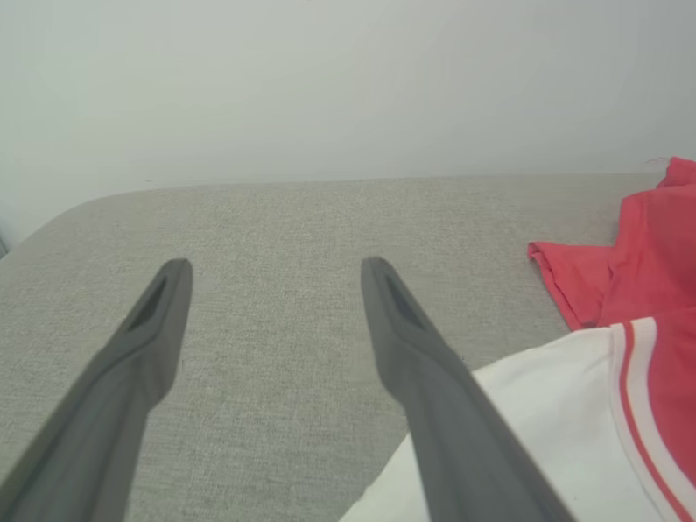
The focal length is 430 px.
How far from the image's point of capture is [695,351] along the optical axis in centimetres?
20.2

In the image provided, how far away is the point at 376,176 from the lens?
62.4cm

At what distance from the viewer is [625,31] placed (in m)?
0.508

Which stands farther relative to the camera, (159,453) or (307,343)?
(307,343)

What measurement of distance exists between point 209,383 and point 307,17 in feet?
1.501

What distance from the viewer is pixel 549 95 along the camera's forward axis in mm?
553

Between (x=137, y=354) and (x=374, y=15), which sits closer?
(x=137, y=354)

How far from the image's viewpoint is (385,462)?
7.77 inches

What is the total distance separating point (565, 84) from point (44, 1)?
0.675 meters

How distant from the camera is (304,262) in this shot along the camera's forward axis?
1.036 feet

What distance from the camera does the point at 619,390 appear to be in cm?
20.5

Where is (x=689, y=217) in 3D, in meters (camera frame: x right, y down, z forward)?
(0.204, -0.026, 0.276)

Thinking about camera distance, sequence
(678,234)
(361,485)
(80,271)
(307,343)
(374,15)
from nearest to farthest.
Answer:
1. (361,485)
2. (307,343)
3. (678,234)
4. (80,271)
5. (374,15)

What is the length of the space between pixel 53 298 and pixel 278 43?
40.2 centimetres

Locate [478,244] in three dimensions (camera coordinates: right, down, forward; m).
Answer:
(0.094, -0.012, 0.327)

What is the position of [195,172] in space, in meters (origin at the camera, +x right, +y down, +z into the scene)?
(-0.235, -0.138, 0.634)

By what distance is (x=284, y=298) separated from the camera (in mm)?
283

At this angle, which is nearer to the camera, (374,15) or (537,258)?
(537,258)

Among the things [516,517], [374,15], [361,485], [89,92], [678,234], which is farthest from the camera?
[89,92]

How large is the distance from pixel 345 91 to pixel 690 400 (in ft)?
1.569

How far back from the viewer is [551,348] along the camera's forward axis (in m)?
0.217

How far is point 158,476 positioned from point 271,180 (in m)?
0.497

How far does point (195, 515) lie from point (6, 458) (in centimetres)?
10.9
